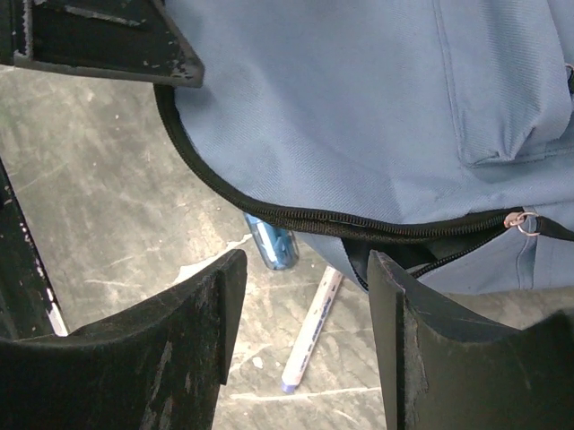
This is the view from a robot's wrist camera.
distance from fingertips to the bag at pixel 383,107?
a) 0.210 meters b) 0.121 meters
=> b
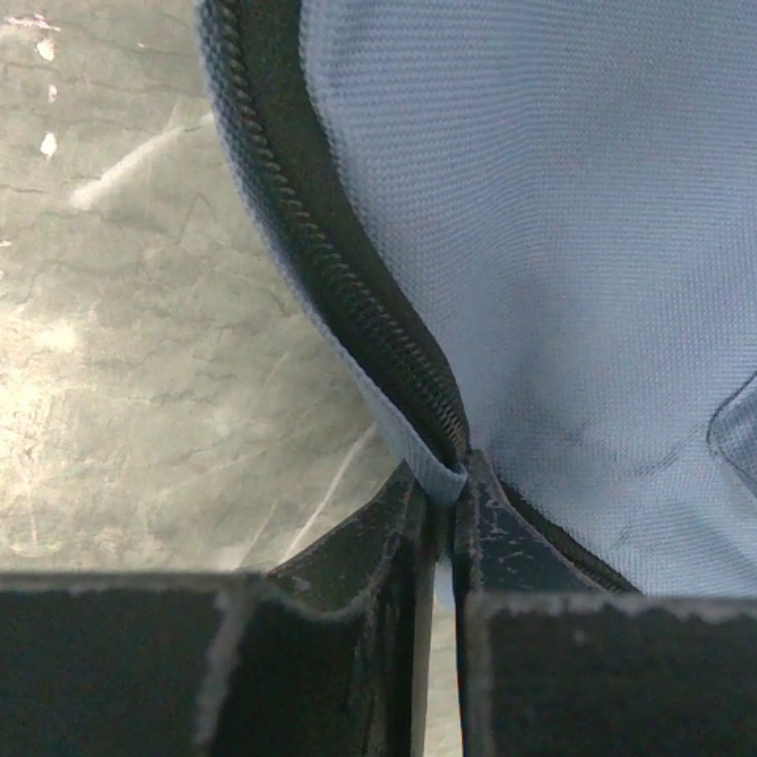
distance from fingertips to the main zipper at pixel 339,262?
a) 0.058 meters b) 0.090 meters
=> a
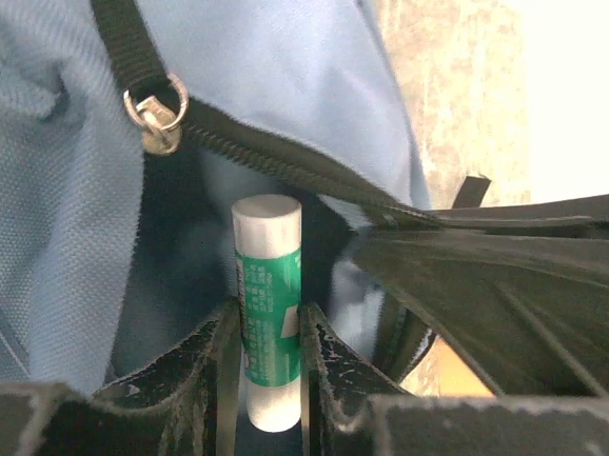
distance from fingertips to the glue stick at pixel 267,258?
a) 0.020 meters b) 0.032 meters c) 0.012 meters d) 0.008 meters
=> b
